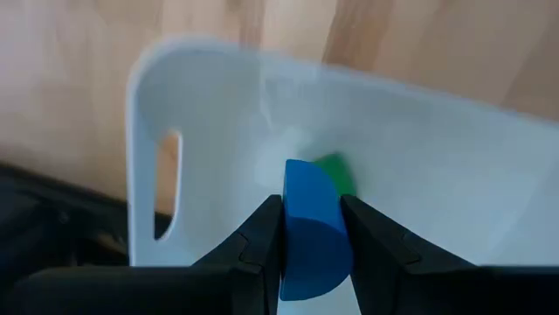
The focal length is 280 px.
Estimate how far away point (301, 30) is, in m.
0.148
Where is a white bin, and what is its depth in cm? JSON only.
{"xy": [452, 160], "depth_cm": 15.9}
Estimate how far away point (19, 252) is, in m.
0.180
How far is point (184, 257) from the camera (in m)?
0.167
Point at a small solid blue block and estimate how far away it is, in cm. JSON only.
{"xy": [319, 254], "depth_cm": 8.3}
